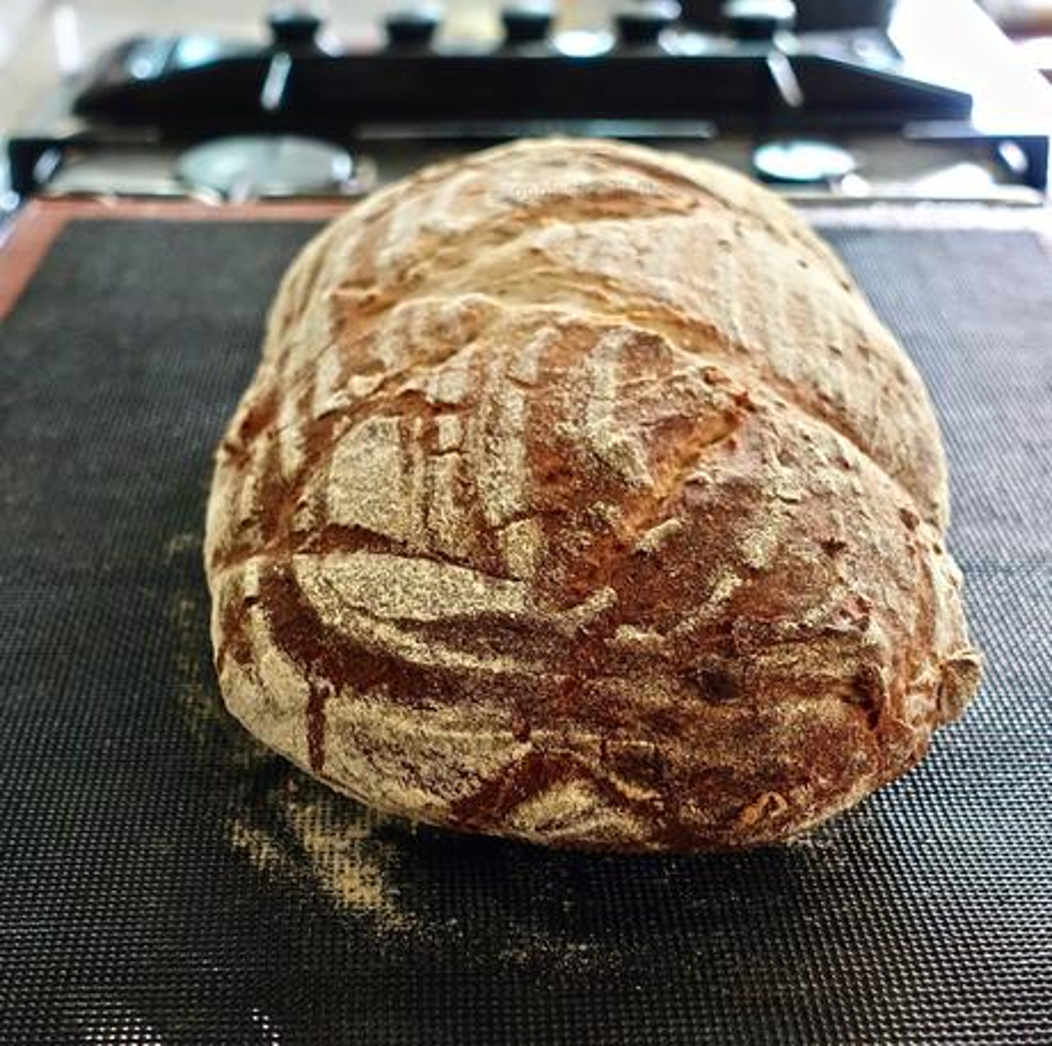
1. How wide does the sourdough bread loaf @ (584, 511) measure? I need it in mm. Tell me briefly.
Just about 210 millimeters.
2. longest dimension the burner cap @ (266, 165)
I need it in mm. Tell me briefly.
close to 85 millimeters
3. From where this photo was taken, how far away is the sourdough bread loaf @ (584, 511)? I need it in mm. Tell me briefly.
It's about 565 millimeters away.
4. What's the camera's distance to the burner cap @ (266, 165)? I need it in mm. Tell me briefly.
Roughly 942 millimeters from the viewpoint.
